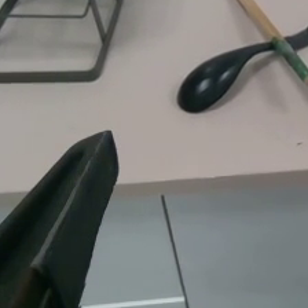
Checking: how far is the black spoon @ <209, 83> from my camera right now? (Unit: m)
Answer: 0.362
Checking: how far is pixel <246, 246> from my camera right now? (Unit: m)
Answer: 0.424
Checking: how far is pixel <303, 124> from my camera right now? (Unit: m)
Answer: 0.345
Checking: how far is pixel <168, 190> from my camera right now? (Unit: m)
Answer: 0.330
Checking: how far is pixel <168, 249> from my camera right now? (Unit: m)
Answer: 0.434
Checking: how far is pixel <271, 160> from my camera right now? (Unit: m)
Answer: 0.324
